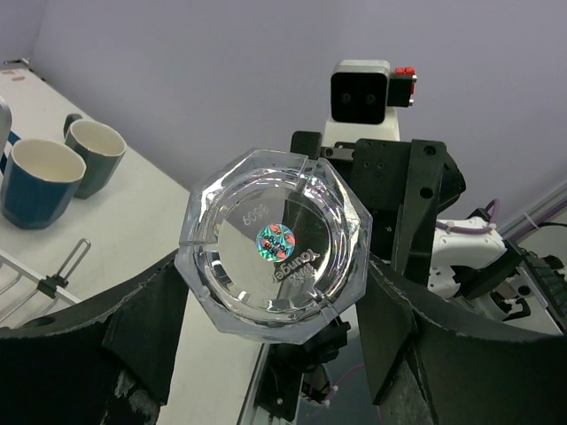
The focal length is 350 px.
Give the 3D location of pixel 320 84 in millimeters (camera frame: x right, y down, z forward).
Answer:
(62, -259, 683)

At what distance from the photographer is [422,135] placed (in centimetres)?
68.9

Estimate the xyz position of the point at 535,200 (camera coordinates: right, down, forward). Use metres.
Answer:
(0.504, -0.030, 0.699)

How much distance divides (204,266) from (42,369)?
0.182ft

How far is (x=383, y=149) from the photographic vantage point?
0.242 metres

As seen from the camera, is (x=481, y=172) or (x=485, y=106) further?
(x=481, y=172)

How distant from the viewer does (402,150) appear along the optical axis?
0.775ft

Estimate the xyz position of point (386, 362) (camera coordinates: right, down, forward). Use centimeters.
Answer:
(2.7, 4.1, 9.5)

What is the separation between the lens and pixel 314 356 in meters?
0.520

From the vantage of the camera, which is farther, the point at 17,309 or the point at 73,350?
the point at 17,309

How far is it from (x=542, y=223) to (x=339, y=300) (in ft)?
2.437

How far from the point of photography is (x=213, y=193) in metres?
0.116

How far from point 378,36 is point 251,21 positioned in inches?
9.54

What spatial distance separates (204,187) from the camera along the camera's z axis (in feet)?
0.381

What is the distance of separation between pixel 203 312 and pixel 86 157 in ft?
0.994

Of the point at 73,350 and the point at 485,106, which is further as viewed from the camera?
the point at 485,106

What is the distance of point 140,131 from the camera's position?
31.21 inches

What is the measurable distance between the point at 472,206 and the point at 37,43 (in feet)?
3.303

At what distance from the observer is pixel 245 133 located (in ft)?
2.467

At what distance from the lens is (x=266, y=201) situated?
11.7 centimetres

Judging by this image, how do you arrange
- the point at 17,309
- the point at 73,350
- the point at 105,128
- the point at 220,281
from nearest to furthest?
the point at 73,350 → the point at 220,281 → the point at 17,309 → the point at 105,128

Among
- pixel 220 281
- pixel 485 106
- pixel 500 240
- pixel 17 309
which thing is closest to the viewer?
pixel 220 281

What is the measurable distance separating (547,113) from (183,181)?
763mm
